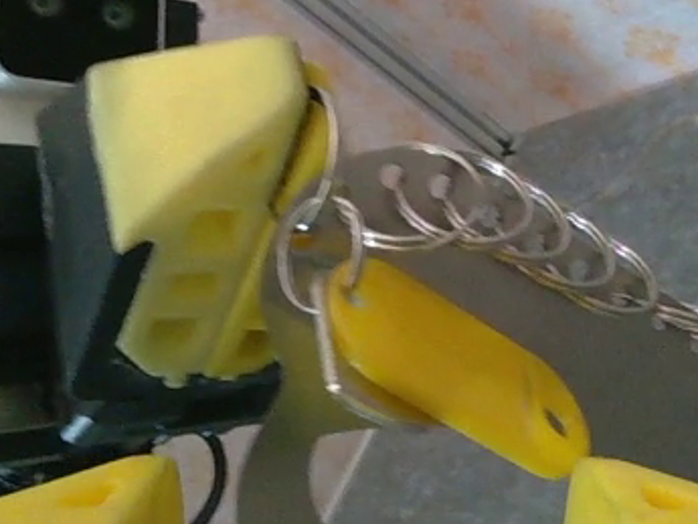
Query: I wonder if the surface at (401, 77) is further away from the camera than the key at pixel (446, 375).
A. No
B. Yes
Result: B
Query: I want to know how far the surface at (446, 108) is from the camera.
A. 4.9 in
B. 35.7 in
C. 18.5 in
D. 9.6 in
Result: B
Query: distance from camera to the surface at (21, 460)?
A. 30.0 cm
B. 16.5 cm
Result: B
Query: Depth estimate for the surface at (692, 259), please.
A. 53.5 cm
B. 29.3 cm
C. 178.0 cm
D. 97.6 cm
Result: A
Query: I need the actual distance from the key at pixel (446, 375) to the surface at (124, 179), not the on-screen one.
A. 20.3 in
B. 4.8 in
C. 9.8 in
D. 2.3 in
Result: D
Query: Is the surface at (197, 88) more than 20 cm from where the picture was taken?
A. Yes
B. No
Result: B
